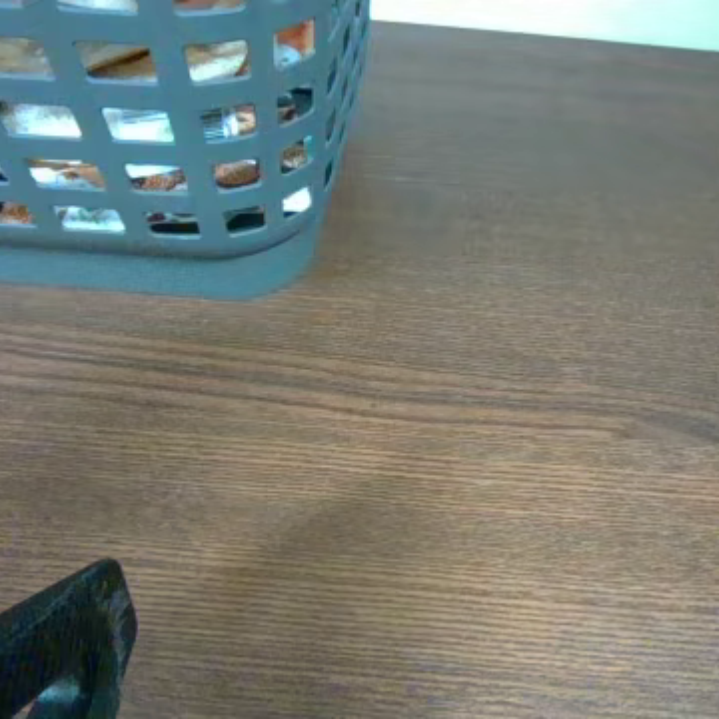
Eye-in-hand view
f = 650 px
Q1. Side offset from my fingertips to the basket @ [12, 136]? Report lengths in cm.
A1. Approximately 16.2 cm left.

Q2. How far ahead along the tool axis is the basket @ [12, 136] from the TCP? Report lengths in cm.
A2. Close to 17.3 cm.

